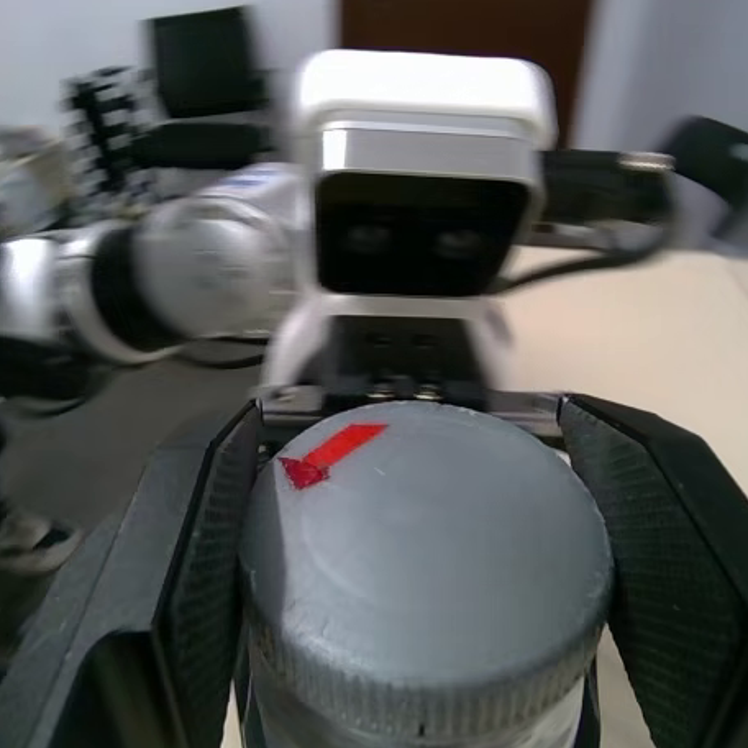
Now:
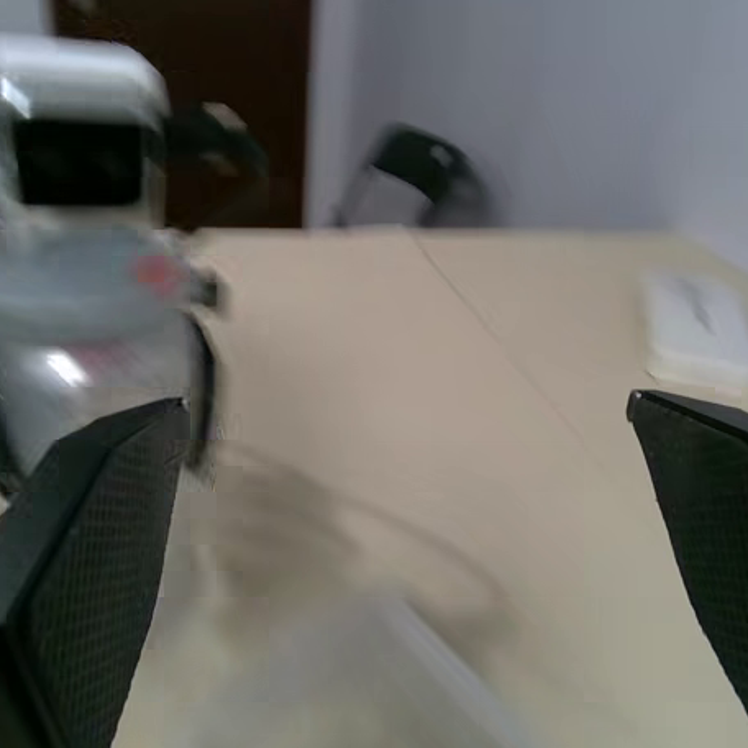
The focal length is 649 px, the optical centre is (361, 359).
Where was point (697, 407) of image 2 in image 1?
on the gripper
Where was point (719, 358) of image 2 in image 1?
out of view
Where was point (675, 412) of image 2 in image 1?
on the gripper
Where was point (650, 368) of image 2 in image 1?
out of view
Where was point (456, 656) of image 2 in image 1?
out of view
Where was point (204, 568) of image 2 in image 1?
hidden
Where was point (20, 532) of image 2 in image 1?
on the gripper
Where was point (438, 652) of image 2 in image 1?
out of view
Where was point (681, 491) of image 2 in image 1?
on the gripper
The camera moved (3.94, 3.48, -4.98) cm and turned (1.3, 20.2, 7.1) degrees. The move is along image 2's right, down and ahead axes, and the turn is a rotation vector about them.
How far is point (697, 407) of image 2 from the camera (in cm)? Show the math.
In image 1: it moves with the camera, so can't triangulate
Depth ≈ 8.6 cm
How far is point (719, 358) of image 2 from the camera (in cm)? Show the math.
In image 1: out of view, so can't triangulate
Depth ≈ 52.7 cm
